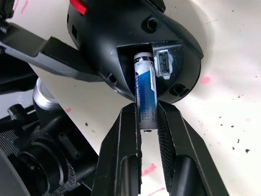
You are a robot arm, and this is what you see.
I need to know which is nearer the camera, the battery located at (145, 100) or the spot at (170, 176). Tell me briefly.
It looks like the spot at (170, 176) is nearer.

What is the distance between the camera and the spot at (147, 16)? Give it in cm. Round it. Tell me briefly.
Around 9cm.

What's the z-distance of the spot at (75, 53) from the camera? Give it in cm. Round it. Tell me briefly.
I'd estimate 11cm.

